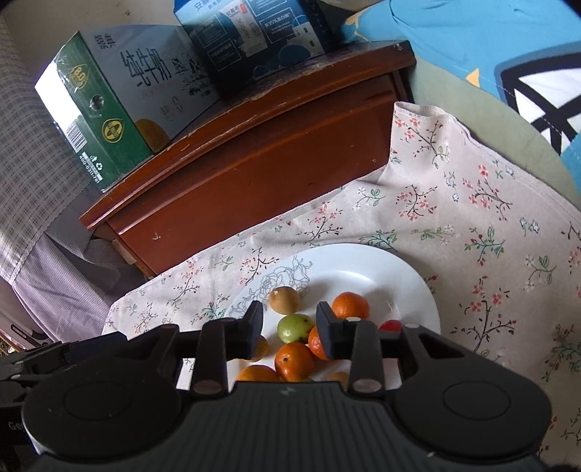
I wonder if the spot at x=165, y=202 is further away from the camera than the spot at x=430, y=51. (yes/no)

yes

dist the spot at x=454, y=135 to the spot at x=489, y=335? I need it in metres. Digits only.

0.183

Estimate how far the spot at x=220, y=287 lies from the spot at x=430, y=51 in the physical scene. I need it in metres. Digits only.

0.356

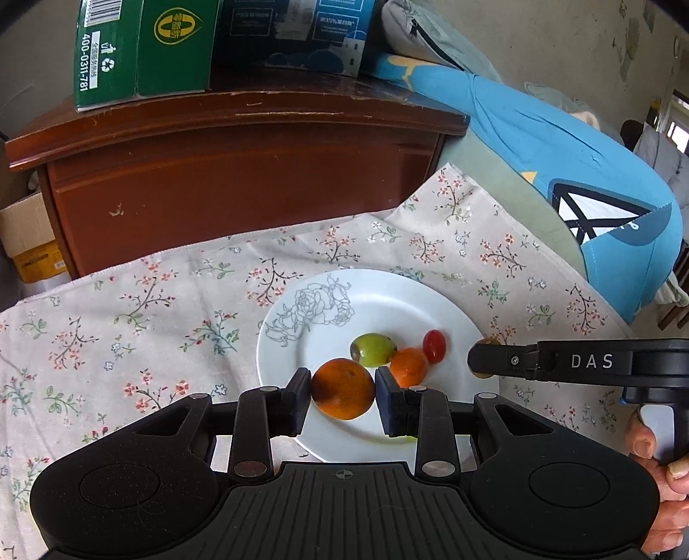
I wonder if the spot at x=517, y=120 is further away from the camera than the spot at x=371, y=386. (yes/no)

yes

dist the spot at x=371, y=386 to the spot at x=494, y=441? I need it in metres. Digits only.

0.082

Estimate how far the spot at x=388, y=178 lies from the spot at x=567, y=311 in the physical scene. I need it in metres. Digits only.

0.263

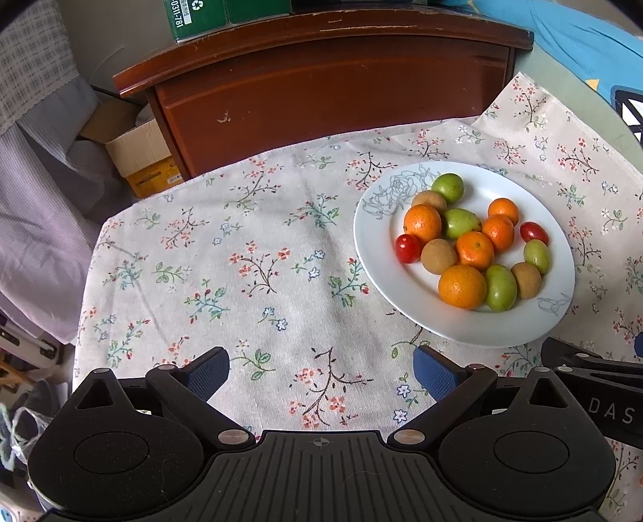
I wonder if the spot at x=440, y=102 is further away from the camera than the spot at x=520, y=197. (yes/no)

yes

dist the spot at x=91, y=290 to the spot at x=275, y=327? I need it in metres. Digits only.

0.218

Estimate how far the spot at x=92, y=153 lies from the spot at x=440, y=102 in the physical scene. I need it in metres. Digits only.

0.516

